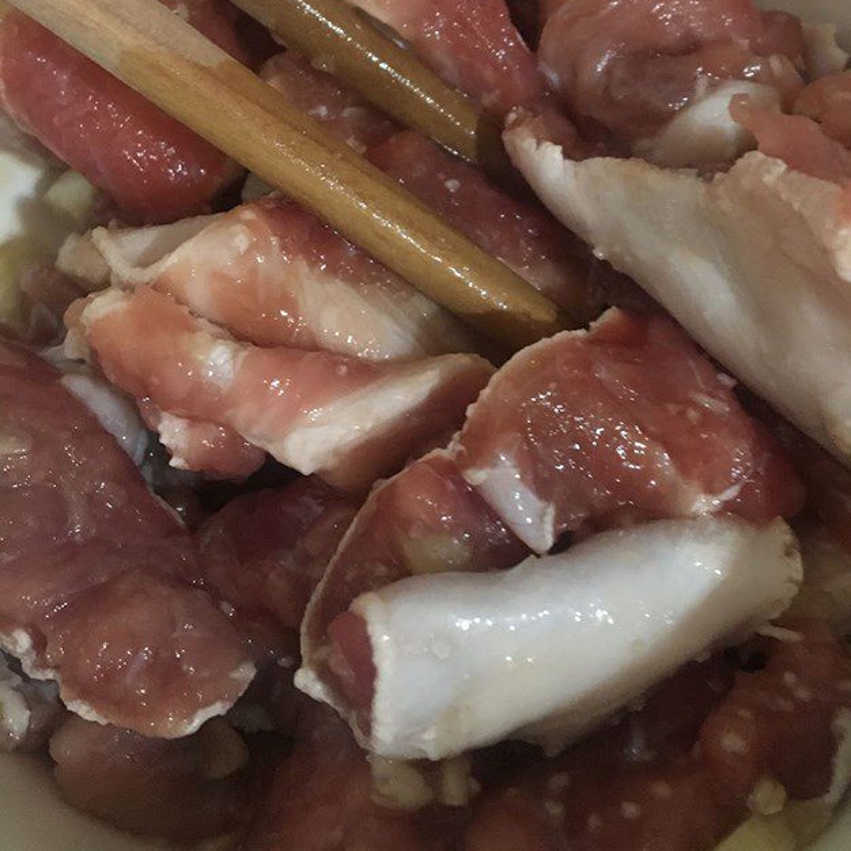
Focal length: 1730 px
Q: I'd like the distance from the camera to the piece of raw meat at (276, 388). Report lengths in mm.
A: Approximately 173 mm.
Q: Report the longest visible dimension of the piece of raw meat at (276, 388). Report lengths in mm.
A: Approximately 40 mm.
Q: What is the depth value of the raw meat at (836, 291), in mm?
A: Approximately 159 mm.
